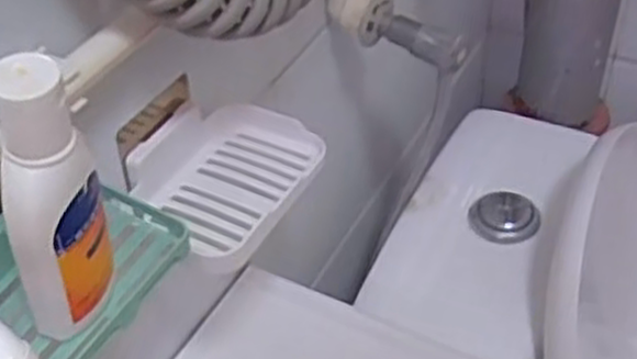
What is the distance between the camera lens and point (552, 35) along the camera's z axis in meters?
1.10

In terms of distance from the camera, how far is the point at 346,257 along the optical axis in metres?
1.06

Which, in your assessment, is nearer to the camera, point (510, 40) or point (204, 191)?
point (204, 191)

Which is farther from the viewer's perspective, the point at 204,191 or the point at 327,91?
the point at 327,91

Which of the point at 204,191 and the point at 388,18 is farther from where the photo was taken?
the point at 388,18

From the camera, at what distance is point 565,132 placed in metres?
1.00

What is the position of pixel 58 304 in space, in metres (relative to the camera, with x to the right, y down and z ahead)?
(-0.128, 0.062, 0.415)

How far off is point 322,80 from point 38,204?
540mm

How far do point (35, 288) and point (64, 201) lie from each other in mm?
58

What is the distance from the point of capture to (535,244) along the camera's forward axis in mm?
841

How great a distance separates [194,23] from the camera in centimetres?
48.4

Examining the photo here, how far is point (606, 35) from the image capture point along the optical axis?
3.563ft

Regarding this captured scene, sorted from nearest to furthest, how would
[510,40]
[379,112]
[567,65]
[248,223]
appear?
[248,223], [379,112], [567,65], [510,40]

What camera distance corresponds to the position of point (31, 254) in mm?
389

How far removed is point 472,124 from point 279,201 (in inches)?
19.59

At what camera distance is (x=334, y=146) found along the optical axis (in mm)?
971

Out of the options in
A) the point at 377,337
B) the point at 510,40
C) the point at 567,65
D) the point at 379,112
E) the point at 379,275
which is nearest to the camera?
the point at 377,337

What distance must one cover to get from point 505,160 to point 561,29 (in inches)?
7.81

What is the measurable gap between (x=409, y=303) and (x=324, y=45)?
260 mm

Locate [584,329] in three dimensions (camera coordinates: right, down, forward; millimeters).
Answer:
(331, 187, 1076)

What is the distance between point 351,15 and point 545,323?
1.154 feet

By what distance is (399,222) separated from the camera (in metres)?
0.88

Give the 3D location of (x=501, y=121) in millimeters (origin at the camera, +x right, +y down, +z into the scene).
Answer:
(216, -69, 1021)
